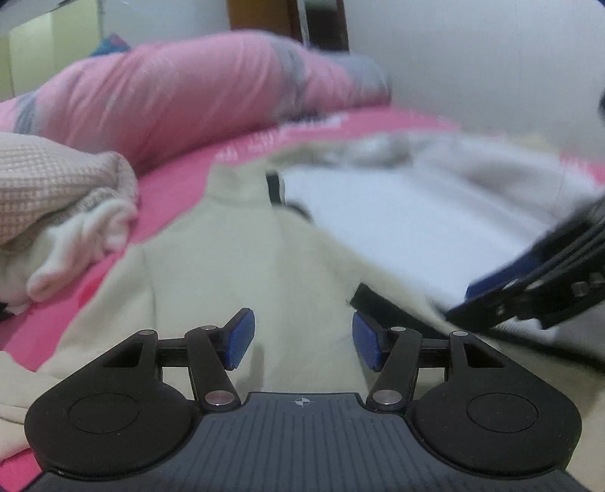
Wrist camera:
Operator: Can you tell me which is farther away, the spot at pixel <178, 302> or the spot at pixel <502, 178>?
Robot: The spot at pixel <502, 178>
Operator: What's the z-distance of the spot at pixel <284, 383> from the camera (cm)?
Robot: About 14.6 cm
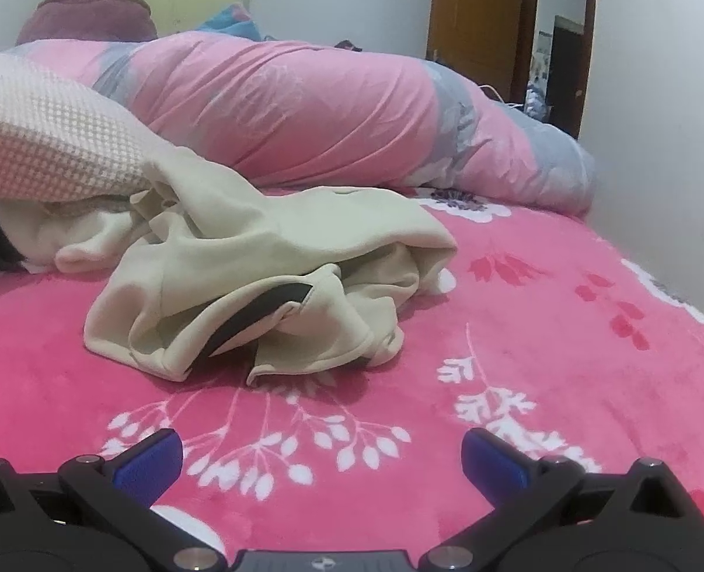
Operator: Can you tell me which is farther away, the spot at pixel <269, 32> or the spot at pixel <678, 265>?
Robot: The spot at pixel <269, 32>
Operator: What's the z-distance of the spot at pixel <396, 175> from the camera (cm)?
Robot: About 84.0 cm
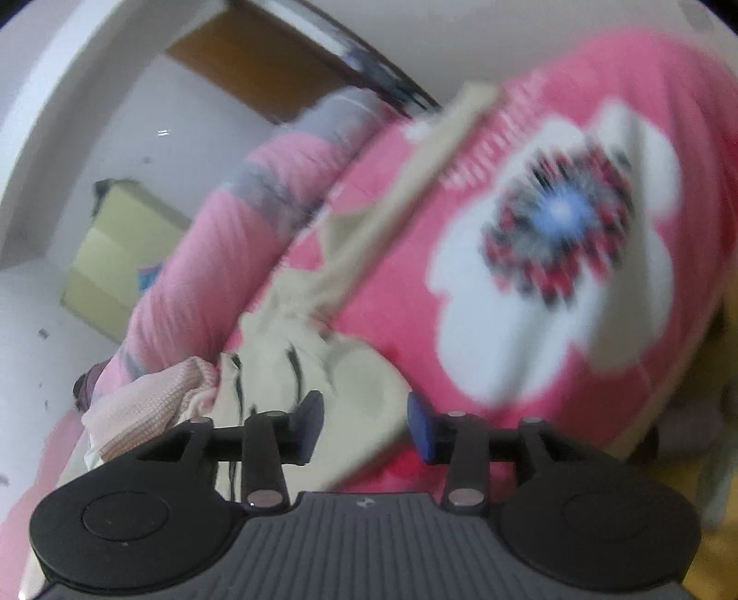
Operator: Can you tell me which is farther away, the spot at pixel <176, 342> or the spot at pixel <170, 157>?
Robot: The spot at pixel <170, 157>
Operator: What's the z-distance of the spot at pixel <442, 176> from the camera (cm)?
Robot: About 38.0 cm
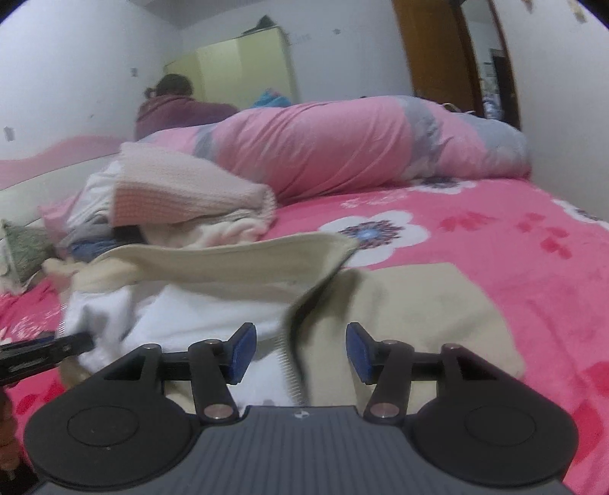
Operator: Can you tell me which is farther away, the spot at pixel <123, 128> or the spot at pixel <547, 270>?
Robot: The spot at pixel <123, 128>
Operator: What's the z-distance of the spot at pixel <477, 211> from the camera (cm)?
Robot: About 54.4 cm
